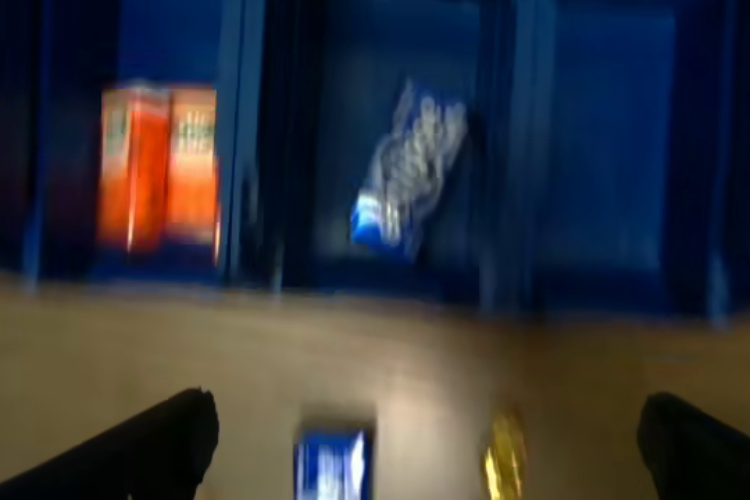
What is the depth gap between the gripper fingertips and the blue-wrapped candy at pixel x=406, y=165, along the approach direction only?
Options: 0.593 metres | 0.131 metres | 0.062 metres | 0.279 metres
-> 0.131 metres
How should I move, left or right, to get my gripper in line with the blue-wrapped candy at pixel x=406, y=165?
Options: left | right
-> left
